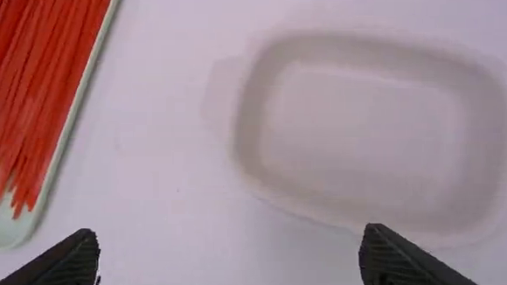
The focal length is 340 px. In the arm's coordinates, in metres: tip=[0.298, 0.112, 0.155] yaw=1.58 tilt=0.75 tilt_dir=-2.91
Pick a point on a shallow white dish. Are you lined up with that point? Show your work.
Shallow white dish: pixel (358, 129)
Where the gripper would land, going straight down: (279, 226)
Offset right in the image: about 0.067 m
Offset up in the image: about 0.075 m
Image right, in the arm's axes = (cos(yaw), sin(yaw)) = (cos(1.58), sin(1.58)) = (-0.009, 1.000)
Image up, in the arm's axes = (-sin(yaw), cos(yaw)) = (-1.000, -0.009)
Move = offset right * image right + offset up * image up = 0.067 * (-0.009, 1.000) + 0.075 * (-1.000, -0.009) = (-0.076, 0.066) m
New position = tip + move = (0.298, 0.112) + (-0.076, 0.066) = (0.222, 0.178) m
Distance to move = sqrt((-0.076)^2 + 0.066^2) = 0.101 m
Lined up (within 0.02 m)? 0.101 >= 0.02, so no
